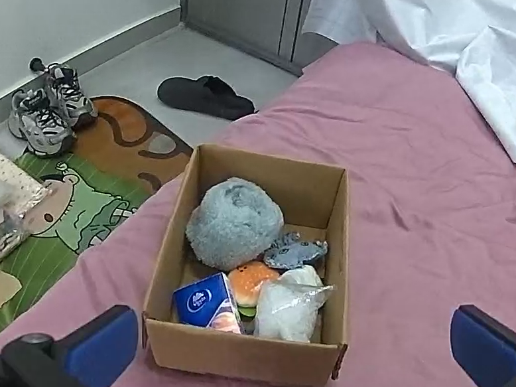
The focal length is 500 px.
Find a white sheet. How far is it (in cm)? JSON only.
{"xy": [461, 15], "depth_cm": 87.9}
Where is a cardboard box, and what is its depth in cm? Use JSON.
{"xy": [246, 350], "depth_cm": 35.6}
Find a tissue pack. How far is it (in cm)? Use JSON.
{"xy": [206, 301], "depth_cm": 42.4}
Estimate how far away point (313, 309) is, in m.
0.396
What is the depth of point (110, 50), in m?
1.532
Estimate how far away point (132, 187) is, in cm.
115.8
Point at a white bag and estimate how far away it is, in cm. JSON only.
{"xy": [292, 312], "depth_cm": 38.8}
